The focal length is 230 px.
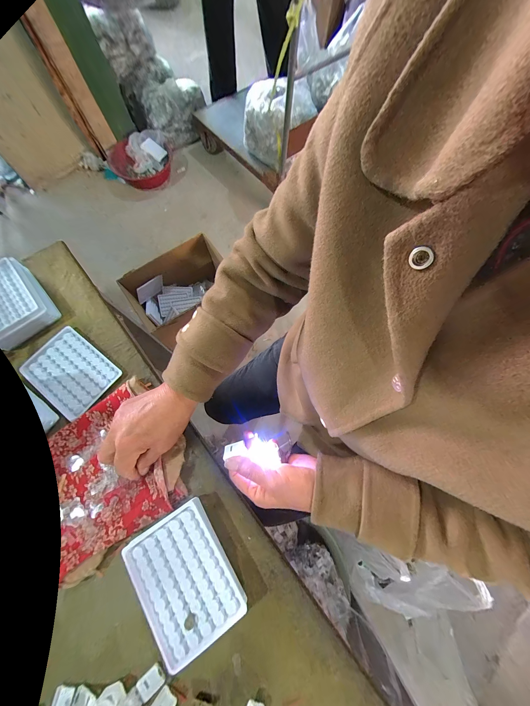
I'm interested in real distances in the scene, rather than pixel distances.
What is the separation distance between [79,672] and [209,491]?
0.216m

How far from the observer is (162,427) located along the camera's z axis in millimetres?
271

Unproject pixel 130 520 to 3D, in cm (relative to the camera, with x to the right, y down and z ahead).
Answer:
(-16.6, 20.6, 28.6)

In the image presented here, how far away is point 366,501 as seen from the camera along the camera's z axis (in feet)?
0.792

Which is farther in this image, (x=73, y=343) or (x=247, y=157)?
(x=247, y=157)

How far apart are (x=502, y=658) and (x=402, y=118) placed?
1430mm

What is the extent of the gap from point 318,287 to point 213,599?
0.349 meters

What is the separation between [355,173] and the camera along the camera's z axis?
148 mm

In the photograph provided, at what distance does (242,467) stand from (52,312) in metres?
0.381

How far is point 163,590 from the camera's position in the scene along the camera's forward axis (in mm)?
260

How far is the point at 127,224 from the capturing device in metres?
1.230

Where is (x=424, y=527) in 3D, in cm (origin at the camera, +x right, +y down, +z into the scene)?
(15.5, 17.0, 22.6)

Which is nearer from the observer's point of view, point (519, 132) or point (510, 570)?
point (519, 132)

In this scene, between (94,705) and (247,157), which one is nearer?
(94,705)

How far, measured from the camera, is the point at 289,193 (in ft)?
0.716

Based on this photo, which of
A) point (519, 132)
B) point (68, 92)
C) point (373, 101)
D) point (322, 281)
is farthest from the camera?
point (68, 92)

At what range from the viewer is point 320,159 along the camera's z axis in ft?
0.600

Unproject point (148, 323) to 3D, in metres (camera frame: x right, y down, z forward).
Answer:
(-0.444, -0.113, 0.881)

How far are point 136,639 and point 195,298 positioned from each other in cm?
94.3

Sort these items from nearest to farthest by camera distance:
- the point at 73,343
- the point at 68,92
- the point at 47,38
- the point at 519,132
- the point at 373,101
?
1. the point at 519,132
2. the point at 373,101
3. the point at 73,343
4. the point at 47,38
5. the point at 68,92

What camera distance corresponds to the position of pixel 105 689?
0.247 metres

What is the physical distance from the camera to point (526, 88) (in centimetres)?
8.0

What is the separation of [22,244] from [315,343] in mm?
1807
